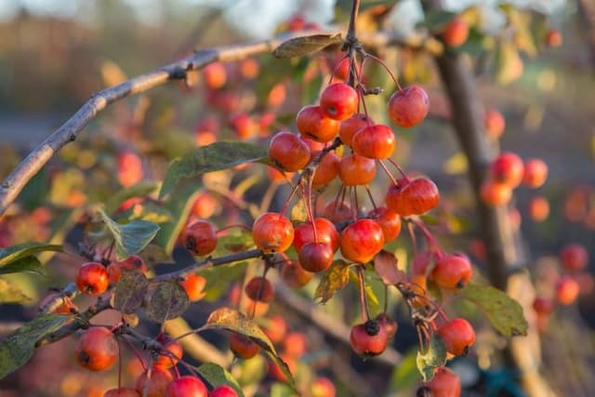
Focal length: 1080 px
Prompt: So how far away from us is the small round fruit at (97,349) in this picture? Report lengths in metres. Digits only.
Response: 0.46

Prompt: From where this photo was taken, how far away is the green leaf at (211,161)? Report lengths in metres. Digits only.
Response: 0.51

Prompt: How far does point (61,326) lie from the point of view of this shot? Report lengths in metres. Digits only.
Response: 0.47

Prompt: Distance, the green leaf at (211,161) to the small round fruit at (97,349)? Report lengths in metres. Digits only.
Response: 0.10

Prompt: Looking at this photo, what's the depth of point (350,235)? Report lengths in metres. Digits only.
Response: 0.47

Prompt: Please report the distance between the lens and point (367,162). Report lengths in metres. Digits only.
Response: 0.48

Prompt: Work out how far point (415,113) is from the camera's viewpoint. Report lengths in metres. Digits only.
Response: 0.49

